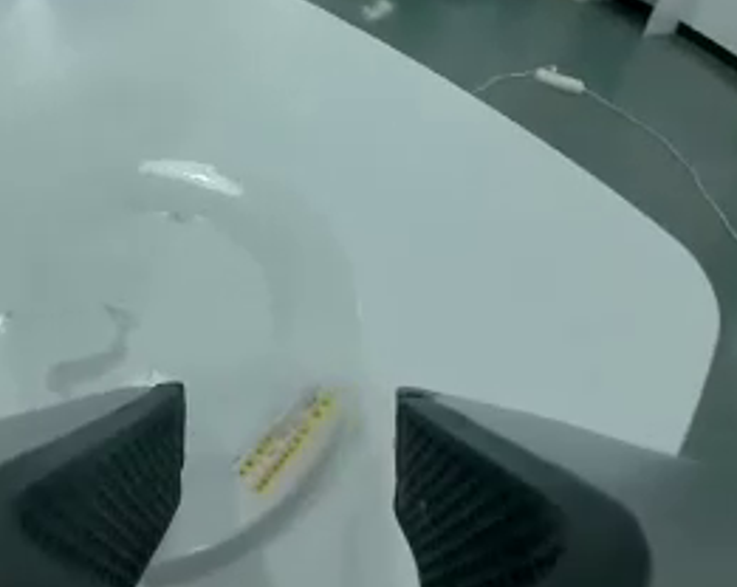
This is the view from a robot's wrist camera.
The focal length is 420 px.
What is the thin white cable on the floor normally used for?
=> Such a cable is normally used to carry electrical power or signals to a device.
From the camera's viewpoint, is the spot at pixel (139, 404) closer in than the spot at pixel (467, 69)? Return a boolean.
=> True
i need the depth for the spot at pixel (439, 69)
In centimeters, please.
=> 177.2
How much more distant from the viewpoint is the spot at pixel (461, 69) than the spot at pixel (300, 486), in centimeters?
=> 165.9
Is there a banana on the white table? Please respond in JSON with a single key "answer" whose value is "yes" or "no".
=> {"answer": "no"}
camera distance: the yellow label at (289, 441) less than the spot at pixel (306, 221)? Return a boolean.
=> True
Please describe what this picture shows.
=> Two dark, ridged gripper fingers extend over a white surface towards a clear, rounded object with a yellow patterned strip, while a thin white cable lies on the greenish-grey floor beyond.
